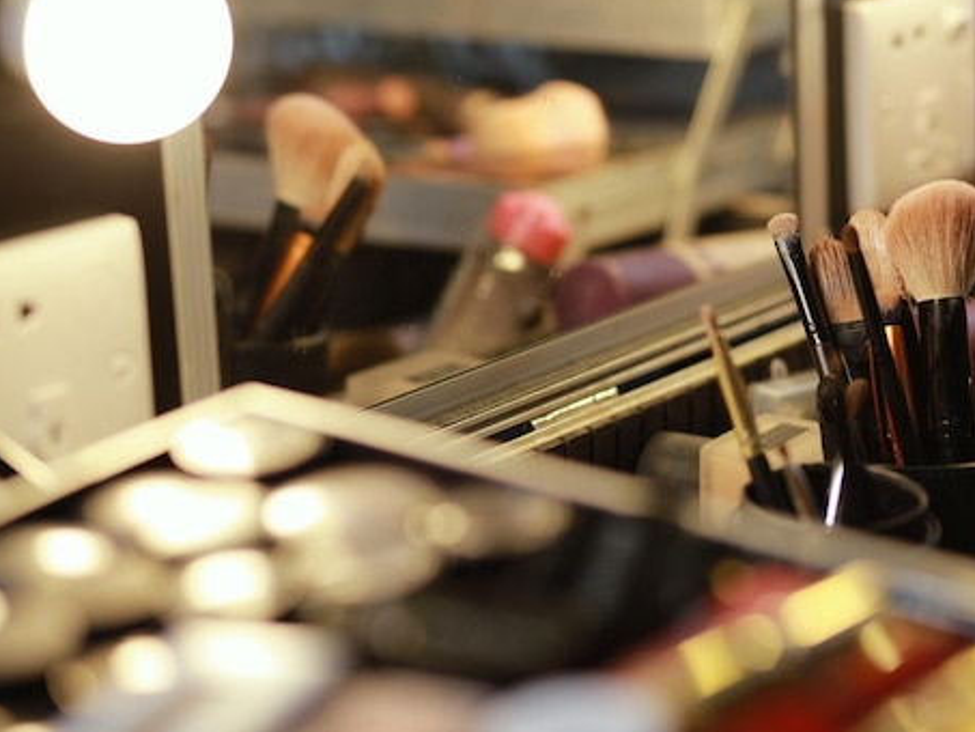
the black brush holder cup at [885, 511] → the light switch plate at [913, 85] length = 52 cm
